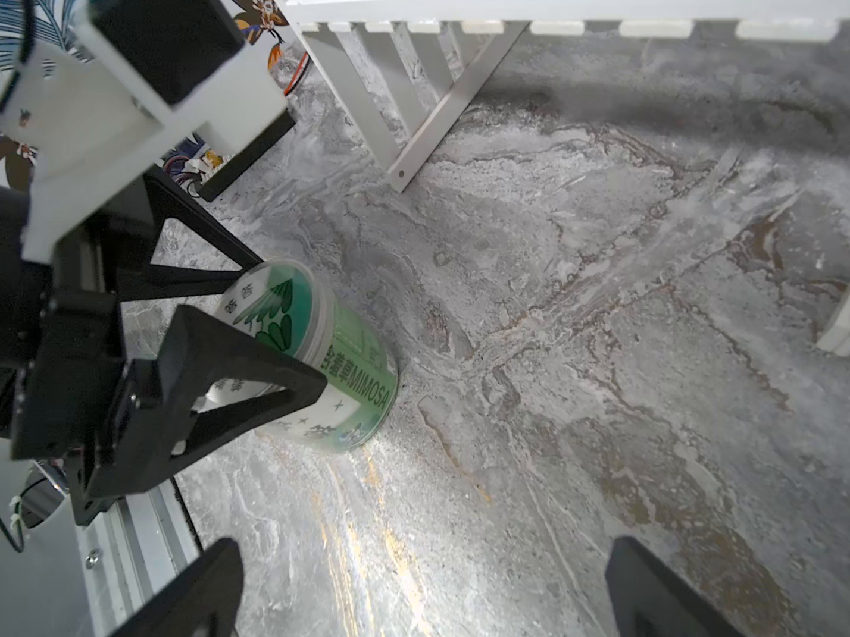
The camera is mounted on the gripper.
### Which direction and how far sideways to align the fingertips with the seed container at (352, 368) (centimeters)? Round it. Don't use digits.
Left: four centimetres

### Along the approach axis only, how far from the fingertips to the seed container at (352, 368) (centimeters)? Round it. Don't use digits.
Thirteen centimetres

